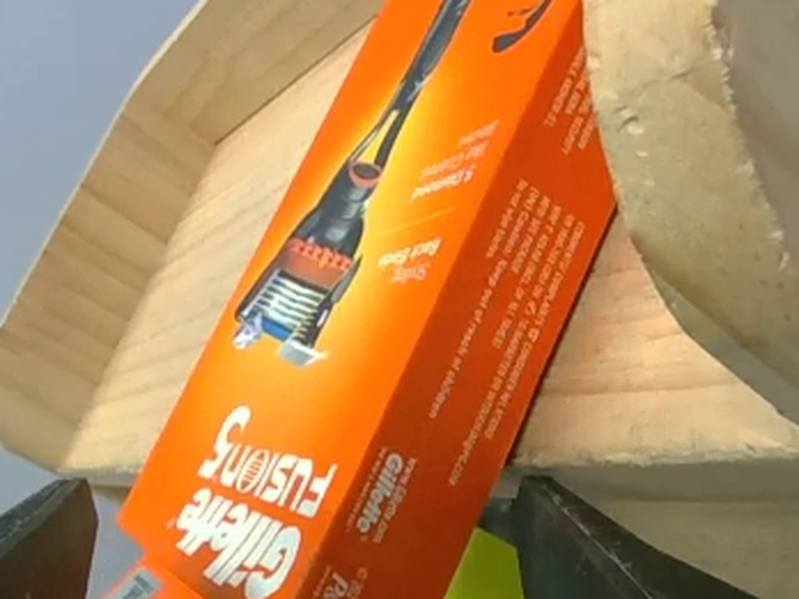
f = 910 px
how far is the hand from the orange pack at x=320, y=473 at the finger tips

approx 0.7 cm

